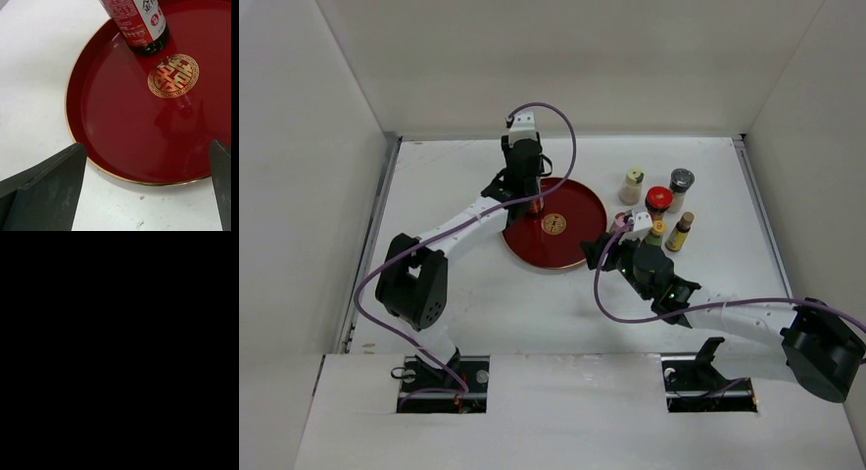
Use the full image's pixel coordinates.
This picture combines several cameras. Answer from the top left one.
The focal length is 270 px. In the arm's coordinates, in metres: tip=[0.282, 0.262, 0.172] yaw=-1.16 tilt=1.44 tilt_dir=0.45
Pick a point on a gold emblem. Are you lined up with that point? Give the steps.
Gold emblem: pixel (173, 75)
Going straight down, the gripper lands at: (202, 207)
Offset right in the image ≈ -0.019 m
Offset up in the image ≈ 0.167 m
Image right, in the arm's axes = (cos(yaw), sin(yaw)) = (cos(-1.16), sin(-1.16)) = (0.399, -0.917)
Image up, in the arm's axes = (-sin(yaw), cos(yaw)) = (0.917, 0.399)
Move = offset right × image right + offset up × image up = -0.019 × (0.399, -0.917) + 0.167 × (0.917, 0.399) = (0.146, 0.084) m
Goal = tip + move = (0.282, 0.262) + (0.146, 0.084) = (0.428, 0.346) m
Distance to move = √(0.146² + 0.084²) = 0.168 m
Lined up (within 0.02 m)? 0.168 ≥ 0.02, so no
